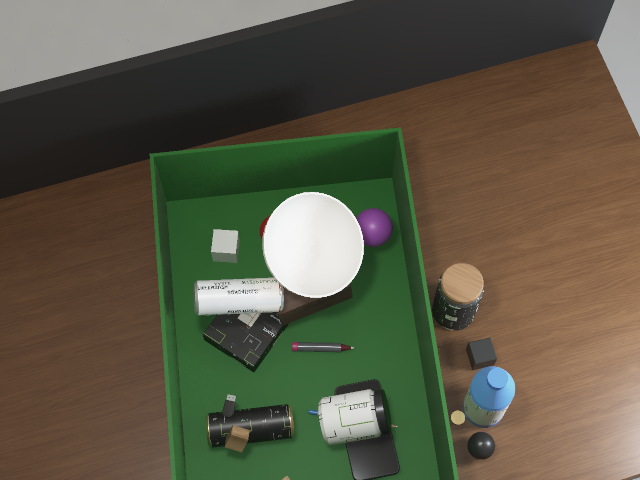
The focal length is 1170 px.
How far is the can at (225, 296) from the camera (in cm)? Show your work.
Real size ~ 13.5 cm
Edges: (193, 298), (283, 294)
Size in pixels = sqrt((283 - 193)**2 + (298 - 294)**2) = 90 px
Distance = focal length * real size / size in pixels = 1170 * 13.5 / 90 = 175.5 cm
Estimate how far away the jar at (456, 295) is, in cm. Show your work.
Real size ~ 6.9 cm
Edges: (437, 289), (479, 303)
Size in pixels = sqrt((479 - 437)**2 + (303 - 289)**2) = 44 px
Distance = focal length * real size / size in pixels = 1170 * 6.9 / 44 = 183.5 cm
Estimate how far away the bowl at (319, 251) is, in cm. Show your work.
Real size ~ 15.9 cm
Edges: (276, 208), (349, 282)
Size in pixels = sqrt((349 - 276)**2 + (282 - 208)**2) = 104 px
Distance = focal length * real size / size in pixels = 1170 * 15.9 / 104 = 178.9 cm
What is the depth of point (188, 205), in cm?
199.9
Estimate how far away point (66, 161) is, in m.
1.960
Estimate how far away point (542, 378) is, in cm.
188.2
